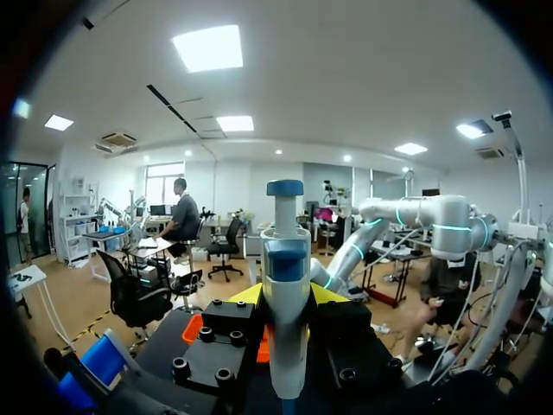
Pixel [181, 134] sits 3.01 metres from the camera.
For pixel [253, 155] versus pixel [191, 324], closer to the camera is pixel [191, 324].
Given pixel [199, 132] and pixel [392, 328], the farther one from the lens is pixel [199, 132].
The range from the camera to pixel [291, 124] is 2.98 metres.
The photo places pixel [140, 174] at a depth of 4.71 metres.
